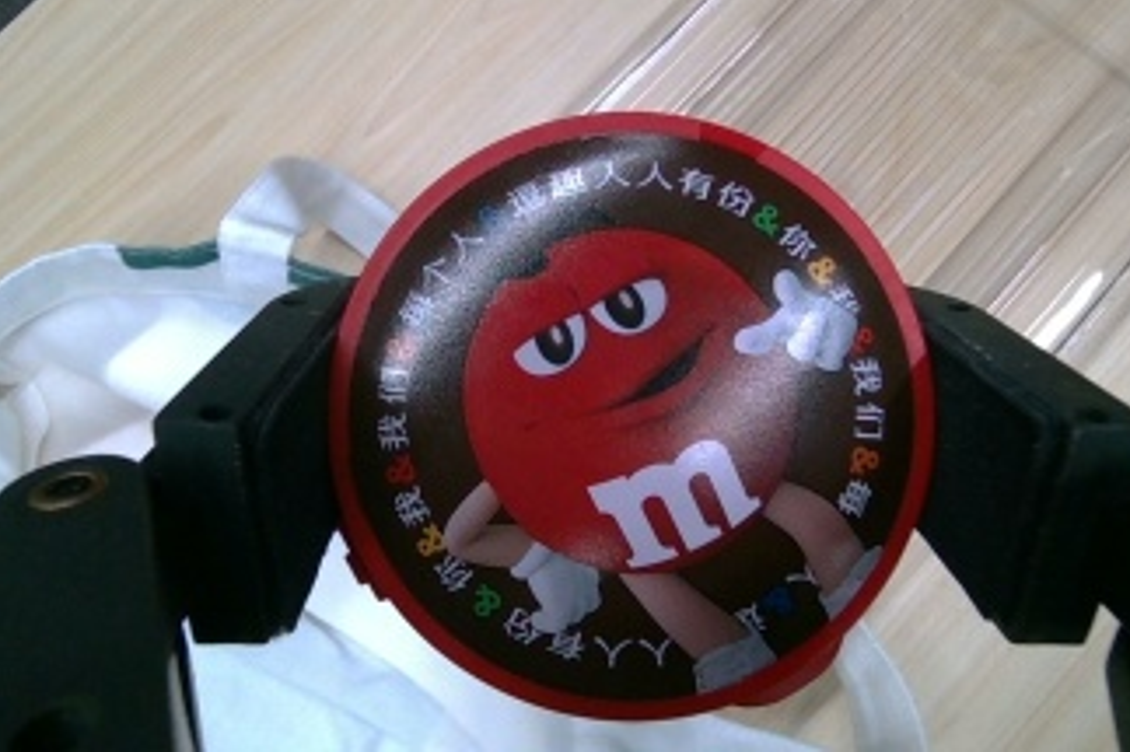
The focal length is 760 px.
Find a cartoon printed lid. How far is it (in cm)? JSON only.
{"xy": [631, 386], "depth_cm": 7.2}
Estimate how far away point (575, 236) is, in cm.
7.4
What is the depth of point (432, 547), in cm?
7.2
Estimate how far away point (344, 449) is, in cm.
7.6
